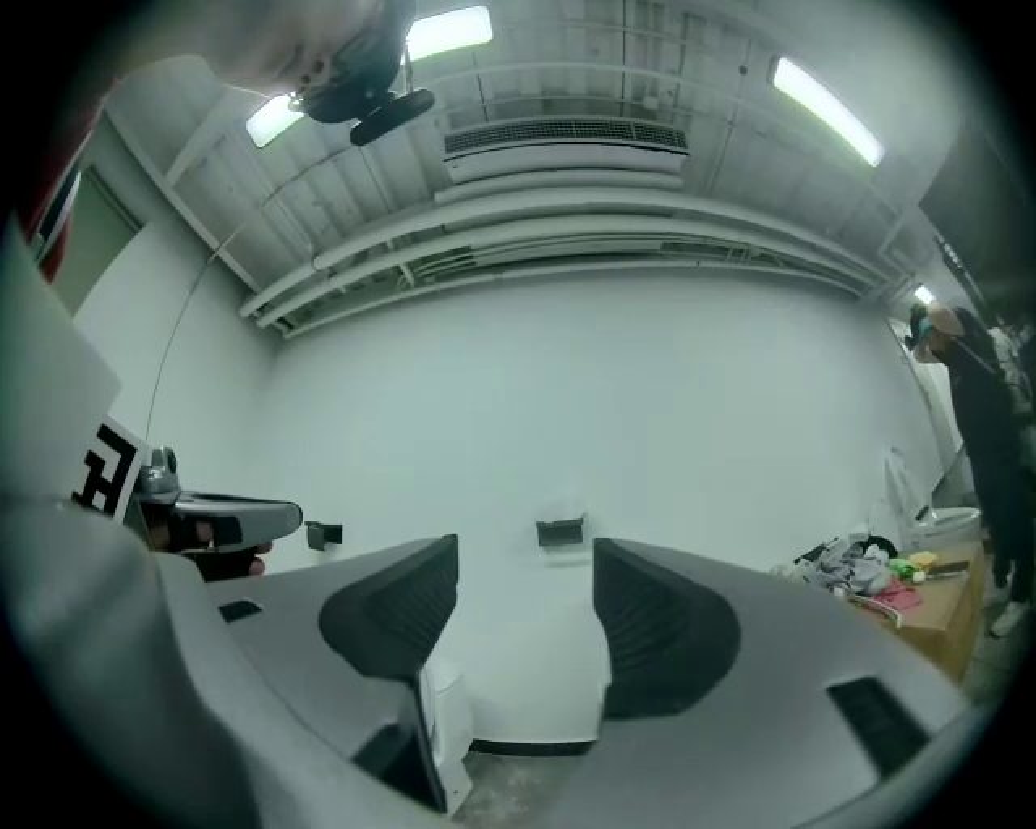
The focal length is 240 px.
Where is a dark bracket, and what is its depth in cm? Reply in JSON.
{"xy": [560, 530], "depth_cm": 96.4}
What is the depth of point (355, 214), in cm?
129.0
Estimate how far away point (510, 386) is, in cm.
127.5
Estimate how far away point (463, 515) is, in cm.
105.7
